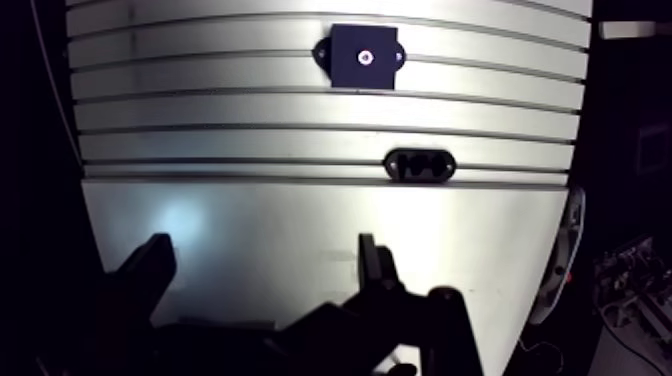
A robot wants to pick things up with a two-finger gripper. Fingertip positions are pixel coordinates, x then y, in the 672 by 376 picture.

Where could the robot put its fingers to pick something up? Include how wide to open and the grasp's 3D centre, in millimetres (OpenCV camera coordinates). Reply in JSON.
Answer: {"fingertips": [[324, 54], [399, 57]], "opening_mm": 90, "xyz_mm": [36, -169, 432]}

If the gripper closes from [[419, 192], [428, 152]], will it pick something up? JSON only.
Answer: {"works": true}

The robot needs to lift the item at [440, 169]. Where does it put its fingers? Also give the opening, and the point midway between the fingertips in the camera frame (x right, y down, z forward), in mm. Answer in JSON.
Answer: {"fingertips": [[424, 187], [427, 157]], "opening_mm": 44, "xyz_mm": [130, -36, 523]}

